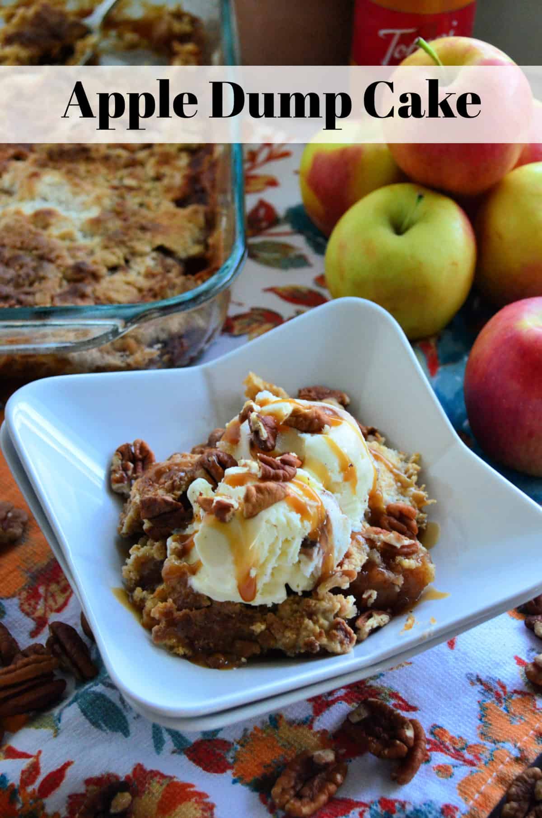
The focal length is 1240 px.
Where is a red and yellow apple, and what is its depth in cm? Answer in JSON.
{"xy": [459, 156], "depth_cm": 62.5}
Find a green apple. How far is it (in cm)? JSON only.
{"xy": [404, 256], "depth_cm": 61.6}
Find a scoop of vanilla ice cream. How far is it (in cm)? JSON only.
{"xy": [265, 539], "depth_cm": 43.8}
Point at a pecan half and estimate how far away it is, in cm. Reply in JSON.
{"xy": [380, 729], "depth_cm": 47.0}
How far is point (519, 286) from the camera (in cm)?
64.7
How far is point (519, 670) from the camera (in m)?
0.500
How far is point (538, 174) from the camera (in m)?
0.635
